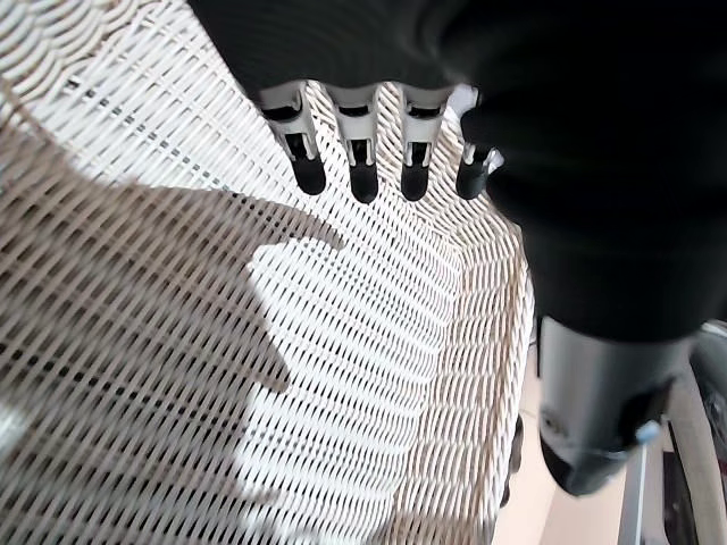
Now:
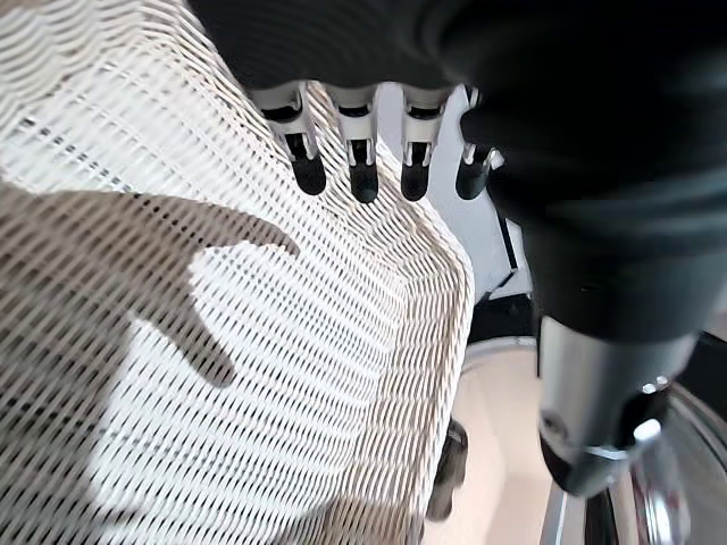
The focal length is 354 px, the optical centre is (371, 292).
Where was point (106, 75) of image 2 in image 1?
[145, 34]
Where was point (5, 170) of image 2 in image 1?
[52, 138]
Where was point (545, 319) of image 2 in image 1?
on the gripper
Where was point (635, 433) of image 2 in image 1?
on the gripper
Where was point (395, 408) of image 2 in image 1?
[465, 383]
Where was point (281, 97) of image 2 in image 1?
on the gripper
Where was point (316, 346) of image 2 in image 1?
[377, 321]
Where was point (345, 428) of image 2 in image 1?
[414, 407]
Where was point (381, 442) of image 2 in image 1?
[453, 419]
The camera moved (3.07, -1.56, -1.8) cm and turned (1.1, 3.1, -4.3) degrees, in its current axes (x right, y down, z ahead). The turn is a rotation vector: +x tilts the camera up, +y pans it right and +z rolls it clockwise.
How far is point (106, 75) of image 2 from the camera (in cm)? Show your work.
Same point in image 1: (145, 34)
Lens distortion: small
Corrected for the turn = (145, 34) rotated by (-1.1, -3.1, 4.3) degrees = (141, 18)
Shift in y = 18 - 75 = -57 px
Pixels from centre = 18 - 292 = -274 px
Depth = (focal length * move down - pixels from centre * move ahead) / shift = (354 * (-1.56) - (-274) * (-1.8)) / (-57) = (-552.24 - 493.2) / (-57) = -1045.44 / (-57) = 18.3 cm
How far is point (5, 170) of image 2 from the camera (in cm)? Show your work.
Same point in image 1: (52, 138)
Lens distortion: small
Corrected for the turn = (52, 138) rotated by (-1.1, -3.1, 4.3) degrees = (32, 113)
Shift in y = 113 - 170 = -57 px
Pixels from centre = 113 - 292 = -179 px
Depth = (focal length * move down - pixels from centre * move ahead) / shift = (354 * (-1.56) - (-179) * (-1.8)) / (-57) = (-552.24 - 322.2) / (-57) = -874.44 / (-57) = 15.3 cm
